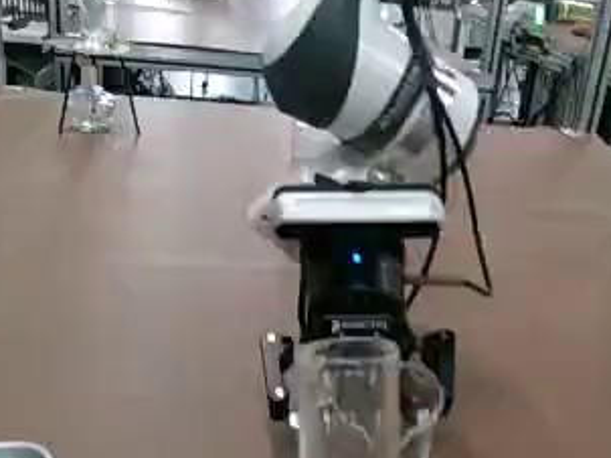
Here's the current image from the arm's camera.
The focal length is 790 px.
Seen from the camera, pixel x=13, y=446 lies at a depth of 520 mm.
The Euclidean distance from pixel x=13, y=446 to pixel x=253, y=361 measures 205 mm.
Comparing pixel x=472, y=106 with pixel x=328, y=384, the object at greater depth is pixel x=472, y=106.
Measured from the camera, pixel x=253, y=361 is 662 mm away.
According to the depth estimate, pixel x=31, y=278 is 782 mm from the camera.
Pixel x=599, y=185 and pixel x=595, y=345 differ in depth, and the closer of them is pixel x=595, y=345.
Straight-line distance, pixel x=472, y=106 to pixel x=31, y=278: 448 mm.
